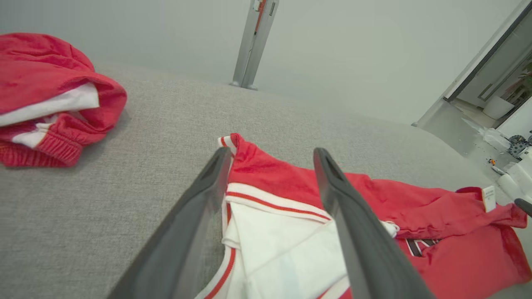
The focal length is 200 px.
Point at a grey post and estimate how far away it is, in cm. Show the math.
Position in the image: (254, 41)
Edge pixels: (241, 39), (265, 45)
Size in pixels = √((265 − 241)² + (45 − 39)²) = 25 px
True size ≈ 7.5 cm
Distance = focal length × true size / size in pixels = 200 × 7.5 / 25 = 60.0 cm
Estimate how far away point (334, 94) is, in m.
0.839
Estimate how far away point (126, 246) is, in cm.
14.0
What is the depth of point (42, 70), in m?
0.160
